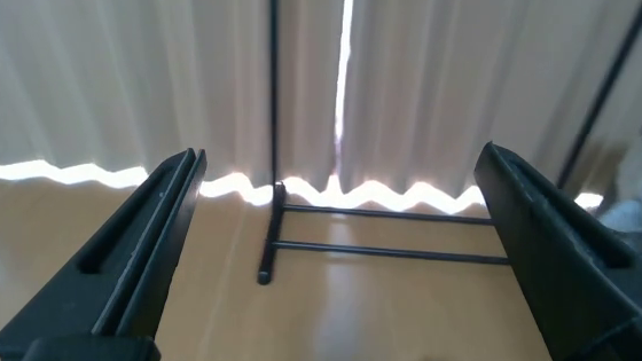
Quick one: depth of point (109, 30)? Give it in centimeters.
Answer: 98.1 centimeters.
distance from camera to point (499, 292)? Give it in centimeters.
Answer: 96.9 centimeters.
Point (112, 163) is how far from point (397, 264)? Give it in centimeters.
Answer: 97.0 centimeters.
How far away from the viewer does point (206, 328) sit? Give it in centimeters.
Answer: 84.9 centimeters.
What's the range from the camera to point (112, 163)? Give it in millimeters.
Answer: 1239 millimeters.
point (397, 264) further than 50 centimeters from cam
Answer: Yes.
